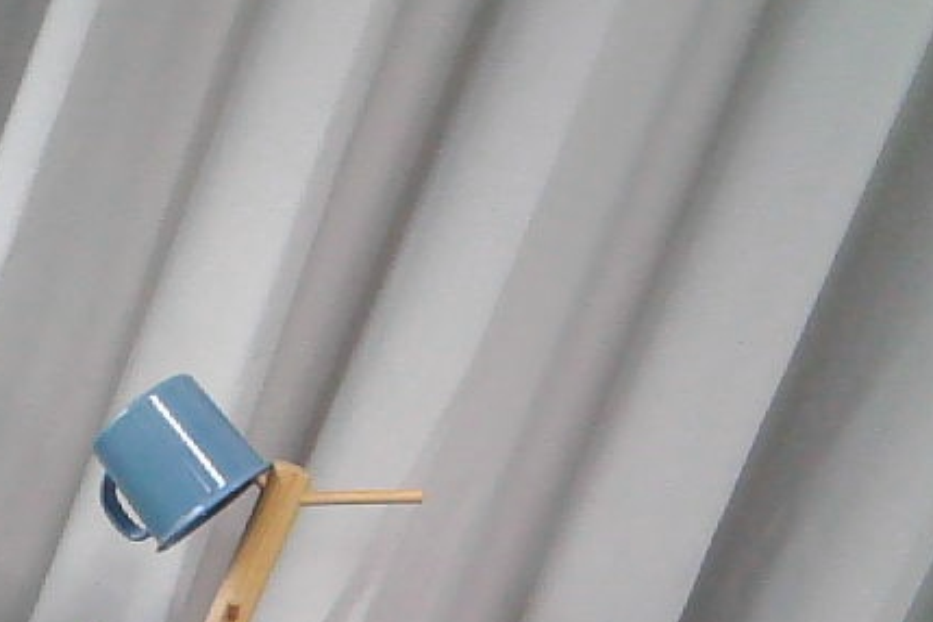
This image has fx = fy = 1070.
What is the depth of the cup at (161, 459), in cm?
53.9
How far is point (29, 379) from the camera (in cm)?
72.3
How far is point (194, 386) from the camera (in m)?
0.549
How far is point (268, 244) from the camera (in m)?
0.675
